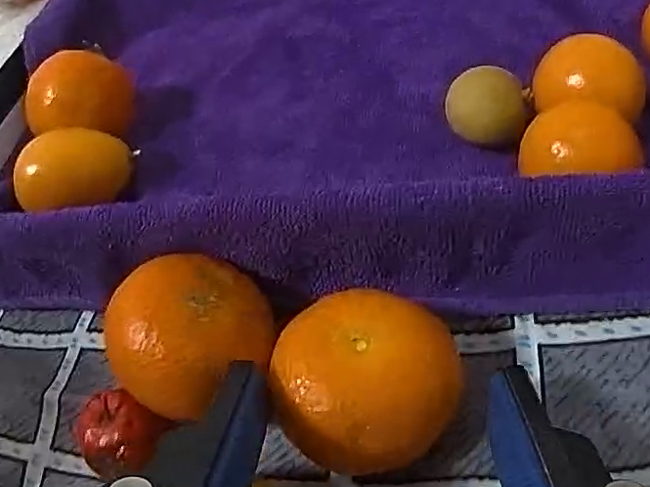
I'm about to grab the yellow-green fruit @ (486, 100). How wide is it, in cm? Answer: About 2.4 cm.
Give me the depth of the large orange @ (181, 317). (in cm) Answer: About 12.2 cm.
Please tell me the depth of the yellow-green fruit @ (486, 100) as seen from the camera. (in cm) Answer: About 16.7 cm.
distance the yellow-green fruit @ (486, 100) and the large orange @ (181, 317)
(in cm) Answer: About 10.2 cm.
